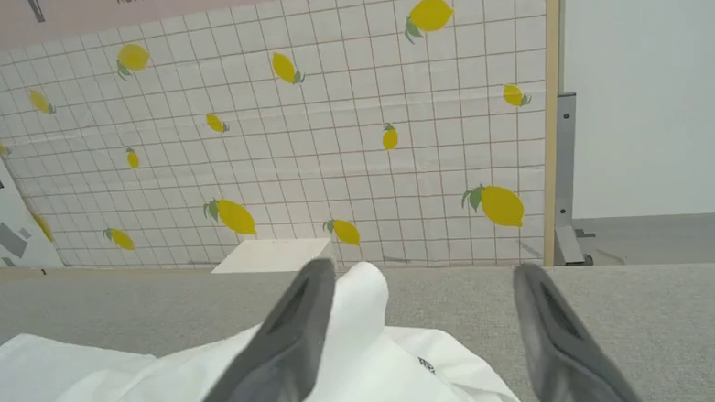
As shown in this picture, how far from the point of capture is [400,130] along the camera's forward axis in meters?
0.867

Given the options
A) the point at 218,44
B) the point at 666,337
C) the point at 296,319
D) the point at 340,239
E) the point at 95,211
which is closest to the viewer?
the point at 296,319

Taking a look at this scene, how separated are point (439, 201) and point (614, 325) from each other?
618mm

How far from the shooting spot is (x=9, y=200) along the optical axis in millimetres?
1245

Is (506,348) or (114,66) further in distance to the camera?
(114,66)

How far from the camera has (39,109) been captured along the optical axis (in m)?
1.090

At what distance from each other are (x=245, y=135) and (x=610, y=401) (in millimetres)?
959

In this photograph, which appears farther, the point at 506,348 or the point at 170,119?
the point at 170,119

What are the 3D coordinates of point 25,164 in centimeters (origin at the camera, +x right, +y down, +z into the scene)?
(-80.8, -8.8, 117.7)

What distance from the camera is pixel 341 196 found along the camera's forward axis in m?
0.965

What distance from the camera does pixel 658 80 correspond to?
861 millimetres

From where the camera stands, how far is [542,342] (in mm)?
79

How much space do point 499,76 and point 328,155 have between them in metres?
0.366

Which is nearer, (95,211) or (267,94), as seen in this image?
(267,94)

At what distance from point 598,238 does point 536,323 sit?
42.96 inches

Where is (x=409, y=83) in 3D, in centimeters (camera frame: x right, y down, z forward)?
(9.6, -21.1, 82.6)

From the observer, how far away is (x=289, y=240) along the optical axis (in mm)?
1047

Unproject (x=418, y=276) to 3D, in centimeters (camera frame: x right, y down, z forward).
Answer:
(5.7, 6.9, 40.9)

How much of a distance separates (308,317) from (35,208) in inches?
55.59

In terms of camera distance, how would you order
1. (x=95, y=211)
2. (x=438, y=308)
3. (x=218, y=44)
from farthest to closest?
(x=95, y=211) > (x=218, y=44) > (x=438, y=308)

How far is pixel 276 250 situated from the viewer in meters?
1.016

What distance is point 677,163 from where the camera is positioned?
911 mm

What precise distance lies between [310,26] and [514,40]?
0.358 metres
